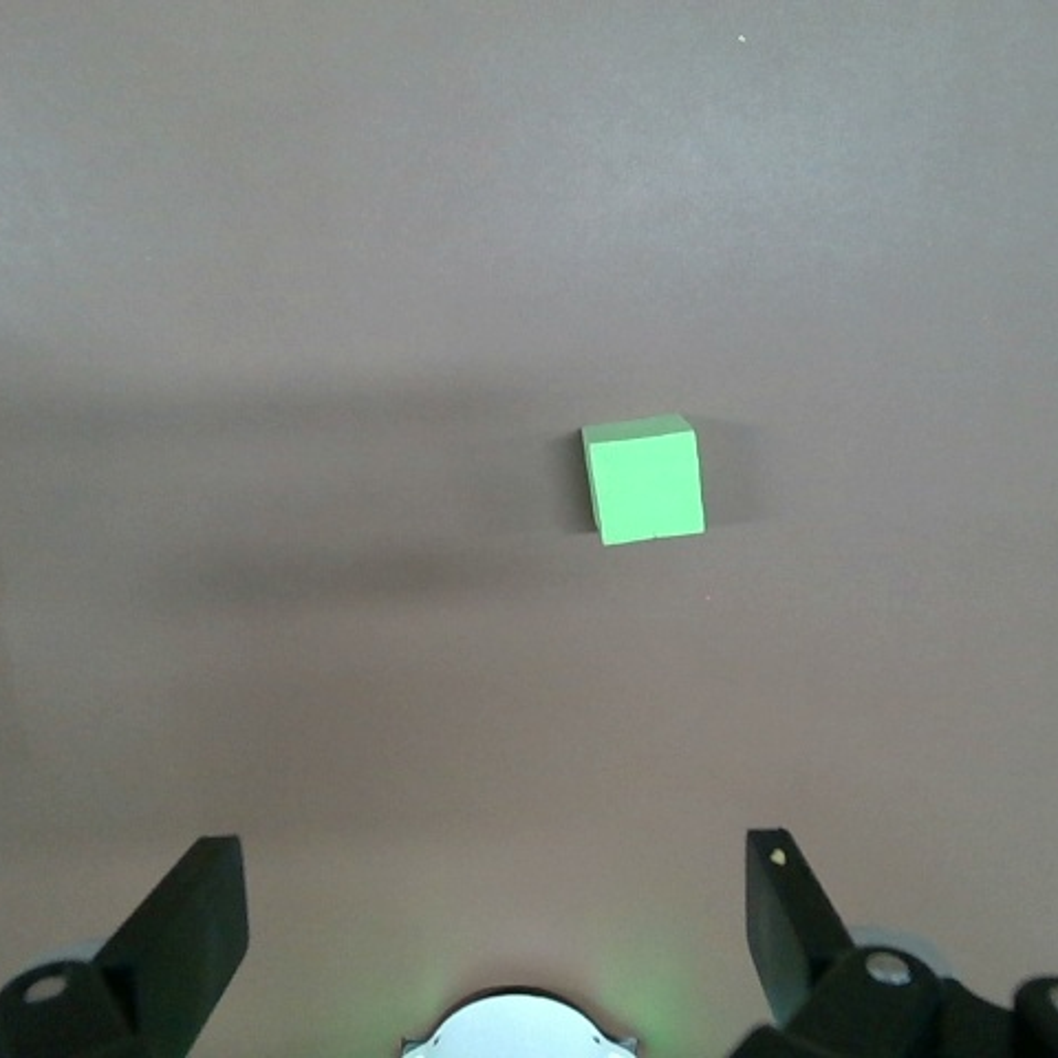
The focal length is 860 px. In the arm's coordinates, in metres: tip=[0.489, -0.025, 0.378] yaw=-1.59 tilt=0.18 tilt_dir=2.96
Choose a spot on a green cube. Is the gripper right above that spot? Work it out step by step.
Green cube: pixel (640, 477)
Where the gripper would land: (548, 449)
Offset right in the picture ≈ 0.053 m
Offset up in the picture ≈ -0.004 m
Picture right, in the arm's axes = (cos(yaw), sin(yaw)) = (cos(-1.59), sin(-1.59)) = (-0.019, -1.000)
Picture up, in the arm's axes = (-sin(yaw), cos(yaw)) = (1.000, -0.019)
Move = offset right * picture right + offset up * picture up = 0.053 * (-0.019, -1.000) + (-0.004) * (1.000, -0.019) = (-0.005, -0.053) m
Target = tip + move = (0.489, -0.025) + (-0.005, -0.053) = (0.484, -0.078) m
Length of the move = sqrt((-0.005)^2 + (-0.053)^2) = 0.053 m
Lined up (within 0.02 m)? 0.053 >= 0.02, so no
